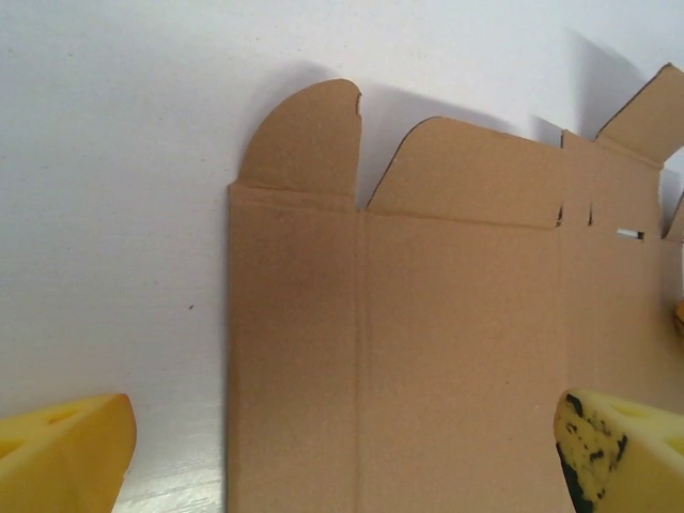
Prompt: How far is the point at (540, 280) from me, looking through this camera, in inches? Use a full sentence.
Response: From the viewpoint of this photo, the point at (540, 280) is 7.2 in away.

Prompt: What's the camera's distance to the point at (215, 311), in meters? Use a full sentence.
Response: The distance between the lens and the point at (215, 311) is 0.105 m.

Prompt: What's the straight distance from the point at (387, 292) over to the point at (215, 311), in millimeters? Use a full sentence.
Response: The real-world distance between the point at (387, 292) and the point at (215, 311) is approximately 55 mm.

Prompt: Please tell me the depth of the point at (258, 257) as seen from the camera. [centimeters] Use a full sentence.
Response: Looking through the camera, the point at (258, 257) is about 11.0 cm away.

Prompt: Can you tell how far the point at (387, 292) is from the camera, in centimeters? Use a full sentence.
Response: Relative to the camera, the point at (387, 292) sits at a depth of 13.4 cm.

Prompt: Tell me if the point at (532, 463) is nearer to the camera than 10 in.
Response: Yep.

